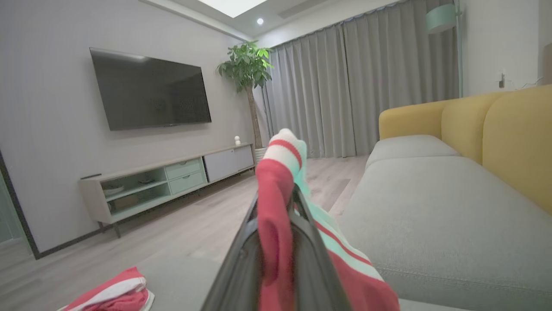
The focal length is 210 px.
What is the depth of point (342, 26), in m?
3.150
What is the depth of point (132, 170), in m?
1.853
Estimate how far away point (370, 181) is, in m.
0.989
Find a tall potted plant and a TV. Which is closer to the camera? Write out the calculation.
Tall potted plant: pixel (246, 67), depth ~ 314.5 cm
TV: pixel (152, 89), depth ~ 219.1 cm
Compare the depths: 219.1 < 314.5
Answer: TV
